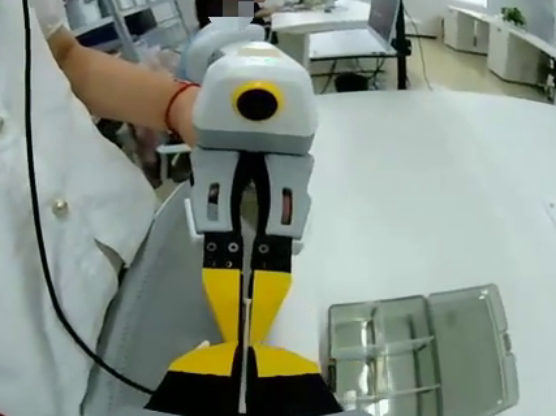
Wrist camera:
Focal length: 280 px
### please estimate depth for the point at (322, 304)
Measure in centimeters.
Roughly 32.7 centimetres

### How far from the camera would you say the point at (373, 13) is (centimeters)?
Roughly 77.9 centimetres

### Work out how far the point at (478, 173) is from the camera's viewpoint. Measure in centimeters.
Roughly 43.5 centimetres

### Which of the point at (168, 250) and the point at (410, 272) is at the greater distance from the camera?
The point at (410, 272)

